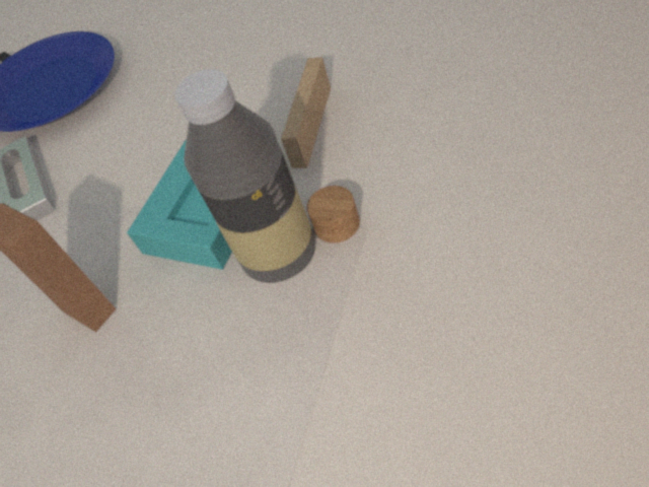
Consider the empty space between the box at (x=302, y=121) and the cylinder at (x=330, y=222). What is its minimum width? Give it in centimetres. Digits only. 4.8
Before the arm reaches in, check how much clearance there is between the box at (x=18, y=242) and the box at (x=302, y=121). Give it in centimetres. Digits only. 16.9
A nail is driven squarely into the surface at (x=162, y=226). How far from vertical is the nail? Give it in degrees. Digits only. 0
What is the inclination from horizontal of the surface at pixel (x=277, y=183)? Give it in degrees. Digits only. 90
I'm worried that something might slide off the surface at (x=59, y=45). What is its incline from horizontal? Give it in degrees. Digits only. 27
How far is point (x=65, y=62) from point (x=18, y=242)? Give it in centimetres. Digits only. 35.7
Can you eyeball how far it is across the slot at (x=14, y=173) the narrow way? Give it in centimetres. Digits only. 1.7
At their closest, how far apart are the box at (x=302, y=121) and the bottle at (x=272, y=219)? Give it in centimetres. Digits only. 5.0
